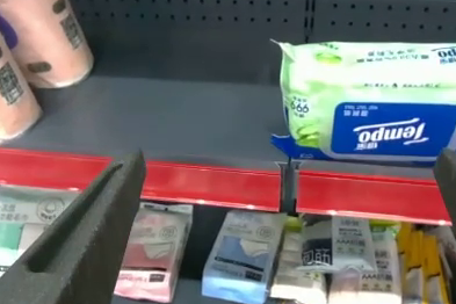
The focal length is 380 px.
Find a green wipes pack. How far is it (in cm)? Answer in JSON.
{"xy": [390, 101], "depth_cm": 29.6}
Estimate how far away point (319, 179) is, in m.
0.351
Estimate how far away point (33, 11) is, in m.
0.395
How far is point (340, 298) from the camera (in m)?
0.713
